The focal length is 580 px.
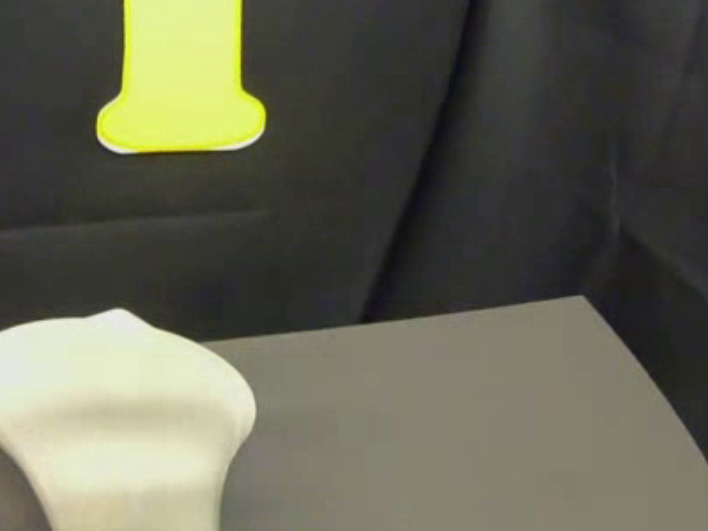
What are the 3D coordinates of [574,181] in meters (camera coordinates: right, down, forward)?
(0.267, -0.111, 0.642)

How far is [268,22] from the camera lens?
525 millimetres

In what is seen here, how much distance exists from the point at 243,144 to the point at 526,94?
0.333 metres

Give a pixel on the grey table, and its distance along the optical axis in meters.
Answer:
(500, 446), 0.220 meters

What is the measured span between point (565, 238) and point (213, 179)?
421 millimetres

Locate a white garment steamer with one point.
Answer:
[110,411]

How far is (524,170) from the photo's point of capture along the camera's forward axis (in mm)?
670

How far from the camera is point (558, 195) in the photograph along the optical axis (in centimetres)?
66.2

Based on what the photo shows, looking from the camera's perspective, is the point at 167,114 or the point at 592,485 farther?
the point at 167,114

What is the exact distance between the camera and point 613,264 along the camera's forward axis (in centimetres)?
62.6

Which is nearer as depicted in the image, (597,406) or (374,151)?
(597,406)

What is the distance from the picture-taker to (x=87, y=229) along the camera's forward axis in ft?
1.814

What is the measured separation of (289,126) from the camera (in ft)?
1.996

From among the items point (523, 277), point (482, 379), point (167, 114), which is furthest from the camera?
point (523, 277)

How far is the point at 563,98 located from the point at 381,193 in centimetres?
27.2

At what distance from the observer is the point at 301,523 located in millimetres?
173

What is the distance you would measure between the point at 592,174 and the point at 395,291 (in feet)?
1.107

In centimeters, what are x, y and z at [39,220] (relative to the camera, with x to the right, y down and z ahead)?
(-31.0, -5.7, 51.9)

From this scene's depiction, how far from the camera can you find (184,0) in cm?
47.2
